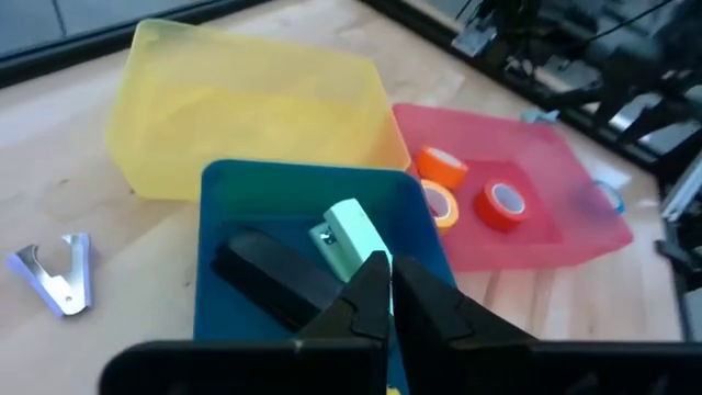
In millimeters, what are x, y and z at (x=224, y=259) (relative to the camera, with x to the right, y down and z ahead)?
(-99, 45, 270)

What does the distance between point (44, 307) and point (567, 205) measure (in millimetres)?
531

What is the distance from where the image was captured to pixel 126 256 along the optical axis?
0.898ft

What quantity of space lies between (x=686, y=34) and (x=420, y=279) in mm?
501

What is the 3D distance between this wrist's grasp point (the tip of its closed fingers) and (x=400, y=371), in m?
0.209

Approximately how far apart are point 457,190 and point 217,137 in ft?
0.940

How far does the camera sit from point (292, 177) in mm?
301

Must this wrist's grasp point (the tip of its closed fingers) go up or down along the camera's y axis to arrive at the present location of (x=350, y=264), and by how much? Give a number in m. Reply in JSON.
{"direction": "down", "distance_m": 0.034}

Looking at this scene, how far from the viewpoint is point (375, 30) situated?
0.644 m

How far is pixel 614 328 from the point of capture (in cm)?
38.4

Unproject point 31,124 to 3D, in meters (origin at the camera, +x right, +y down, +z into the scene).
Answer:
(-0.290, -0.069, 0.316)

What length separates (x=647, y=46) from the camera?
0.394 m

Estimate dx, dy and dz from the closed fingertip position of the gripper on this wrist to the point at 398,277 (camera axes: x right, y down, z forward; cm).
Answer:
(0.1, 0.0, -2.0)

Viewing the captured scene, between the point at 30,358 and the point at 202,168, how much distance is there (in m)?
0.161

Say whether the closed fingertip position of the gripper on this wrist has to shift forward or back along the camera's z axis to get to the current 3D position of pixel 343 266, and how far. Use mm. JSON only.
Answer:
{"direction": "forward", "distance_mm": 195}

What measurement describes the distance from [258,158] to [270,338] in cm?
18.9

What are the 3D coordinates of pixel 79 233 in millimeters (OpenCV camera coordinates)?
(-213, 25, 273)

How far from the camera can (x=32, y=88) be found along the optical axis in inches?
13.34

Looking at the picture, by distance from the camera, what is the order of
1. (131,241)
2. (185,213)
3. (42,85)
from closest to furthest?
(131,241)
(185,213)
(42,85)

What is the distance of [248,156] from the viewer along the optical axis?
373 mm

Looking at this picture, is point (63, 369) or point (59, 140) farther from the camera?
point (59, 140)

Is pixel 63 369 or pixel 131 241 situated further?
pixel 131 241

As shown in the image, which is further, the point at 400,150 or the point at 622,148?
the point at 622,148

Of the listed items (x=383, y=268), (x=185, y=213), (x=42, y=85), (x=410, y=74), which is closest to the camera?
(x=383, y=268)

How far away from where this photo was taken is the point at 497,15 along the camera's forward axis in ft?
2.072

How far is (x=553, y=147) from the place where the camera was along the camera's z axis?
472 mm

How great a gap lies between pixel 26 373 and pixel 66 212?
0.393 feet
